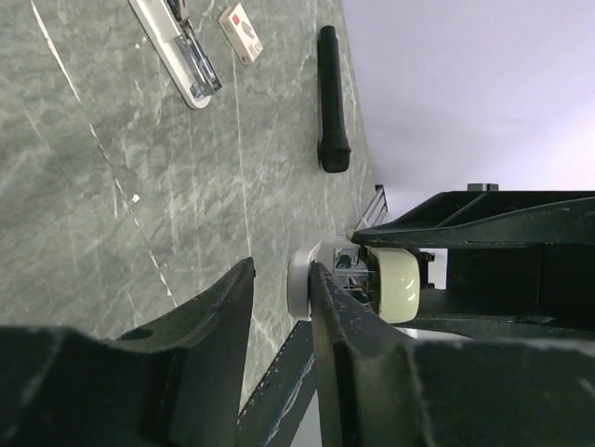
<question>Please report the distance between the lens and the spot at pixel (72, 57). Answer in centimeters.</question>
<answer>Approx. 24.3 centimeters</answer>
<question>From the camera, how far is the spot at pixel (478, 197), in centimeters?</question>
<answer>Approx. 18.5 centimeters</answer>
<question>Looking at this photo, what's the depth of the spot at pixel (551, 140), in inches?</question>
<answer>Approx. 27.0 inches</answer>
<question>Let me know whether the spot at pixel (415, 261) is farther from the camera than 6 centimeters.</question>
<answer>Yes</answer>
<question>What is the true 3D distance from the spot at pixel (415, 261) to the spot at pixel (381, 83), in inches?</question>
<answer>Approx. 27.5 inches</answer>
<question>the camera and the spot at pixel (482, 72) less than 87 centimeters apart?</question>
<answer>Yes</answer>
